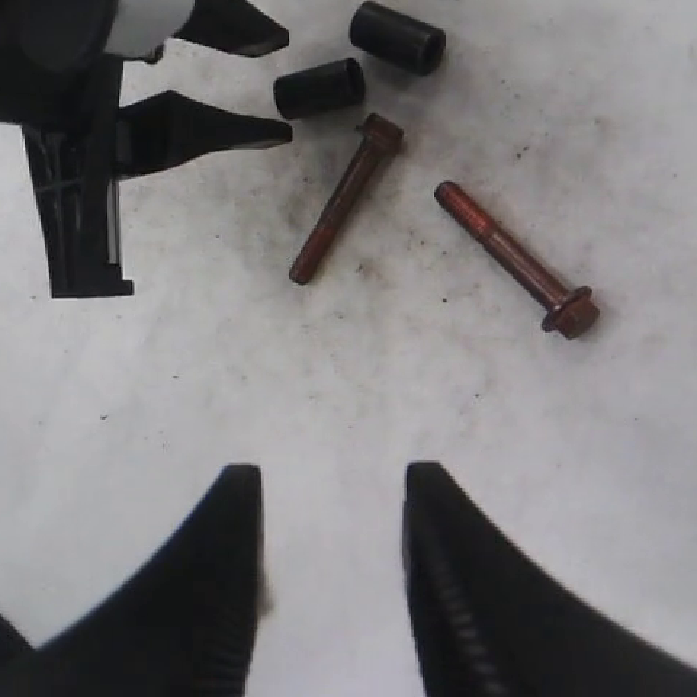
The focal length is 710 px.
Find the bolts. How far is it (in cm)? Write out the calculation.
Position in the image: (346, 198)
Endpoints: (308, 282), (388, 122)
Span in the image = sqrt((388 - 308)^2 + (282 - 122)^2) = 179 px
True span ≈ 7.1 cm
Distance = focal length * true span / span in the image = 710 * 7.1 / 179 = 28.2 cm
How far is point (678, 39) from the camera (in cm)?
23.5
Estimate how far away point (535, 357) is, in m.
0.25
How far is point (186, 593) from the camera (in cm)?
7.7
